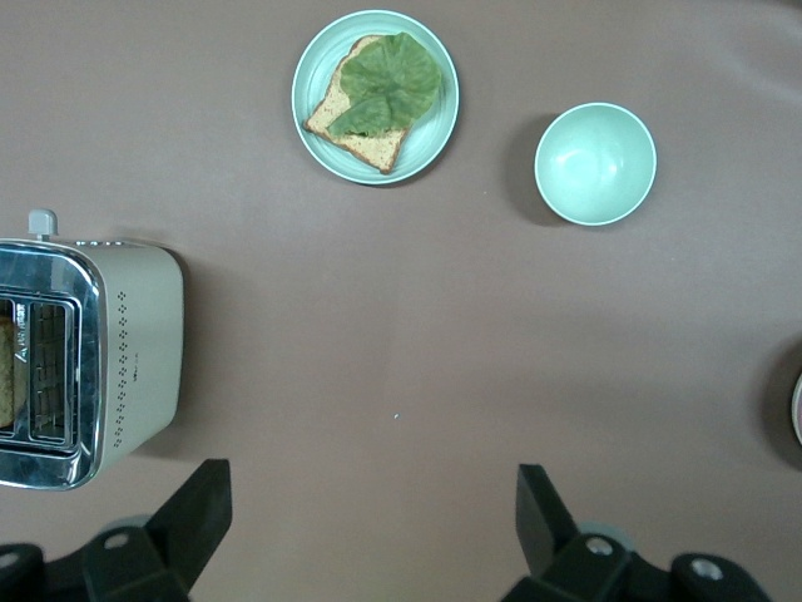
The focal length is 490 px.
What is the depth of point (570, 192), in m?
0.586
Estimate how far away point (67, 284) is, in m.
0.454
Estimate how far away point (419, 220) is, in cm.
60.9
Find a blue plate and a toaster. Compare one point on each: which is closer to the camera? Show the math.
Blue plate: at (430, 132), depth ≈ 58.5 cm
Toaster: at (90, 307), depth ≈ 45.9 cm
Comparison: 45.9 < 58.5
Closer: toaster
